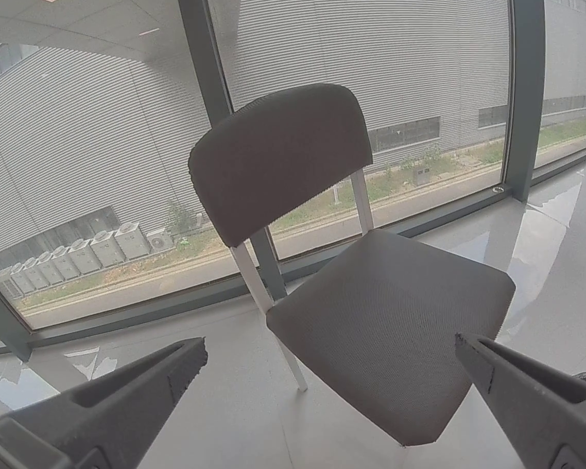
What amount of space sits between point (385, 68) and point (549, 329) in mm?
1155

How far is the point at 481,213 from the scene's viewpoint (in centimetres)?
123.5

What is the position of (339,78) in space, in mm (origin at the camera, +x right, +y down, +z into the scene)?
(164, -573, 874)

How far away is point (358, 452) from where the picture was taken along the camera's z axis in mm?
594

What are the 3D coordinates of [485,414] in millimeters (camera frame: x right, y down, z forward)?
(520, 523, 559)

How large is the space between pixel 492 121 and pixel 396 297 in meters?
1.285

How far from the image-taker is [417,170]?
3.775ft

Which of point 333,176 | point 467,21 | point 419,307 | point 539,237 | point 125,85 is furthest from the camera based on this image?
point 539,237

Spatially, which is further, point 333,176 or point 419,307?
point 333,176

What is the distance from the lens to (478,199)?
123.7 centimetres

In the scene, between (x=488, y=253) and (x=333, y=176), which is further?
(x=488, y=253)

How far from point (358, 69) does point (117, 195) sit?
3.318 ft

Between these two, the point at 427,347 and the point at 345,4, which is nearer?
the point at 427,347

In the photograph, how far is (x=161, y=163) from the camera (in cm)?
87.6

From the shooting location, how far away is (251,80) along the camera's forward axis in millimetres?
809

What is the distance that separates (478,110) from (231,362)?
156.6 centimetres

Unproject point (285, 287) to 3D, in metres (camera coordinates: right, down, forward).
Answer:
(-0.032, 0.220, 1.098)

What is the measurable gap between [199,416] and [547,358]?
3.703 ft

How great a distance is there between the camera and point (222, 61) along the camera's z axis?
0.755 metres

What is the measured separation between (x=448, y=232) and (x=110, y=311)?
65.52 inches

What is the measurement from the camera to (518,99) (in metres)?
0.995

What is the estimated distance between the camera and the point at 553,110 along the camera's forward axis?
112.4cm

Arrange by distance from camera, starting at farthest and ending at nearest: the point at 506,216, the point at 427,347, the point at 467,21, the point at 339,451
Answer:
the point at 506,216 → the point at 467,21 → the point at 339,451 → the point at 427,347
